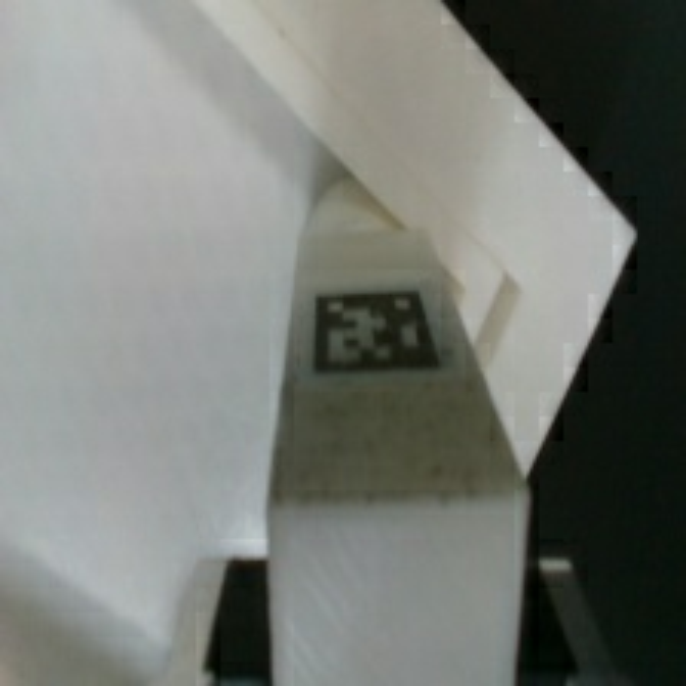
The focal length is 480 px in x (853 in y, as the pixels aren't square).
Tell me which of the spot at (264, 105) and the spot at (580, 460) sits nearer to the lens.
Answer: The spot at (264, 105)
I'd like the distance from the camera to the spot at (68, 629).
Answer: About 17.1 cm
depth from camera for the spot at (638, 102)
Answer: About 13.5 cm
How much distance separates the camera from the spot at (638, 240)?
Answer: About 14.4 cm
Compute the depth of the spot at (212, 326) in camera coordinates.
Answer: About 14.6 cm
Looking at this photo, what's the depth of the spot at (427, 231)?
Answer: About 11.3 cm
